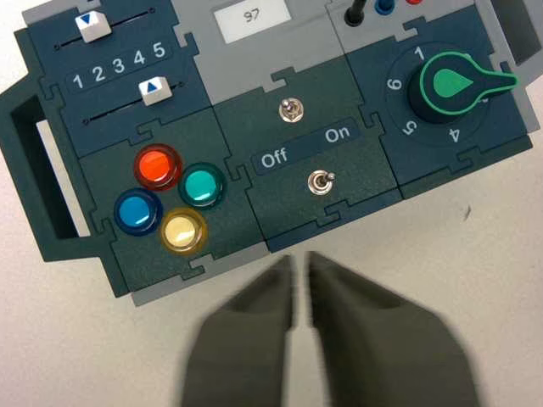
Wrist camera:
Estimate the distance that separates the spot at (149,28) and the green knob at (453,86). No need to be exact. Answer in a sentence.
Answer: The Euclidean distance from the spot at (149,28) to the green knob at (453,86) measures 20 centimeters.
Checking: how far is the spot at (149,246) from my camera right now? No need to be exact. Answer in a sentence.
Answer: The estimated depth of the spot at (149,246) from the camera is 23 centimeters.
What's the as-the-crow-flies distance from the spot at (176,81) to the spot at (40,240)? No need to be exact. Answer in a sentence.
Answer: The direct distance between the spot at (176,81) and the spot at (40,240) works out to 14 centimeters.
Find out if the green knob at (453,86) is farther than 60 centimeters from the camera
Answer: no
